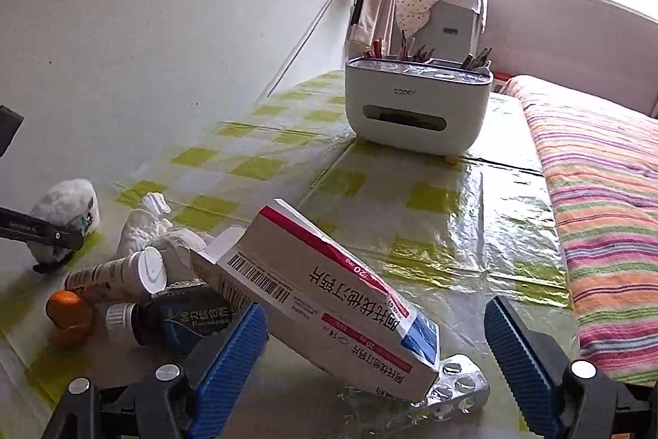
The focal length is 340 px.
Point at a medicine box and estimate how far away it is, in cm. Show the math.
Pixel: (331, 296)
Edge pixels: (301, 355), (369, 268)
Apparent size = sqrt((369 - 301)^2 + (355 - 268)^2) = 110 px
Actual size: about 5.8 cm
Depth = focal length * actual size / apparent size = 340 * 5.8 / 110 = 17.9 cm
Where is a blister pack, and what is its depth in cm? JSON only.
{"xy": [415, 413], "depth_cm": 16.1}
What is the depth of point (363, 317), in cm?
16.6
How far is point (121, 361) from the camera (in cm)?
17.3
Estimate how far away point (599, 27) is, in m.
1.856
